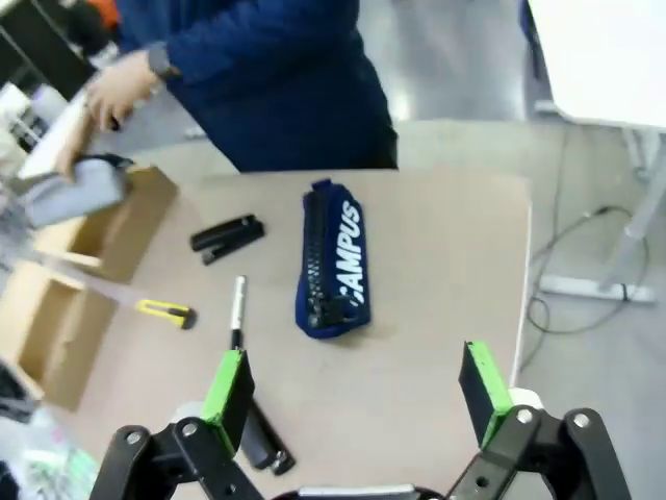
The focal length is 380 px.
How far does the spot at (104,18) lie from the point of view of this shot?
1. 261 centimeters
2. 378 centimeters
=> 1
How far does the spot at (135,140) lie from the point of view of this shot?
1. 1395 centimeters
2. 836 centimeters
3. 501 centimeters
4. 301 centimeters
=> 4
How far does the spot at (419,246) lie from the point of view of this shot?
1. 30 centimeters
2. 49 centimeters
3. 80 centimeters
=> 2
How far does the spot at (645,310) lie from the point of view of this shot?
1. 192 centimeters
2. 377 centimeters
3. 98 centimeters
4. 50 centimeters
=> 3
